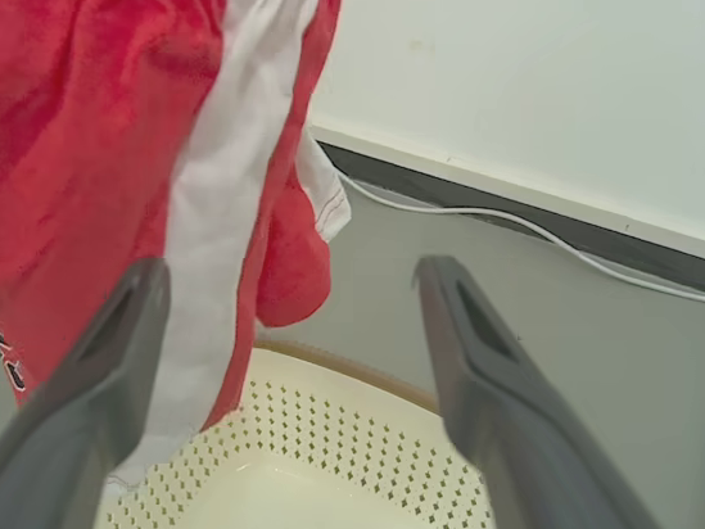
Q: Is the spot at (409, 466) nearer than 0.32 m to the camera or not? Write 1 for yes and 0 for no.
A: 0
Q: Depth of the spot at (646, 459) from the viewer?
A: 0.527 m.
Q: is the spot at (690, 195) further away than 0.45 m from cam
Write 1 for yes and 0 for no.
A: 1
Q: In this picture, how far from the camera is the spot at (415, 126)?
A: 0.699 m.
